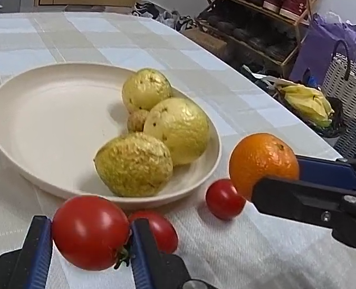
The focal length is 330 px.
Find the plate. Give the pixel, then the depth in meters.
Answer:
[46,149], 0.249 meters

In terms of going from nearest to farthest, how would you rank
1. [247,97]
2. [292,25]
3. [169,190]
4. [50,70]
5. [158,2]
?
[169,190], [50,70], [247,97], [292,25], [158,2]

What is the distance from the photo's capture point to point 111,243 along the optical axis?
107 millimetres

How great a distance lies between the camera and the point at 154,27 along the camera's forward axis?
637 millimetres

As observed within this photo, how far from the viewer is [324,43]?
1.395m

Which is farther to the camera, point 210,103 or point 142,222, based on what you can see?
point 210,103

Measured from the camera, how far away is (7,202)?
198 millimetres

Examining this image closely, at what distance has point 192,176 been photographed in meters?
0.272

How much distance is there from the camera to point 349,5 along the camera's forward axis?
1520 millimetres

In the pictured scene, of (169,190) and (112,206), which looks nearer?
(112,206)

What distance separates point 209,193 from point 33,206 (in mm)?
131

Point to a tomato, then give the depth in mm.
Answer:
(91, 232), 105 mm

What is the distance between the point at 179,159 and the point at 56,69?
0.178 metres

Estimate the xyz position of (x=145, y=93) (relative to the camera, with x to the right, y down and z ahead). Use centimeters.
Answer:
(-3.1, -5.0, 31.0)

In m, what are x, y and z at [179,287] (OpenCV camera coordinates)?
(0.002, 0.040, 0.086)

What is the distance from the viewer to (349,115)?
1.106 meters

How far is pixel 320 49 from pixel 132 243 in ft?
5.098

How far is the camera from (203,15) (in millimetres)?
2227

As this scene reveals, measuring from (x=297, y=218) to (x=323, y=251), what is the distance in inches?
6.05
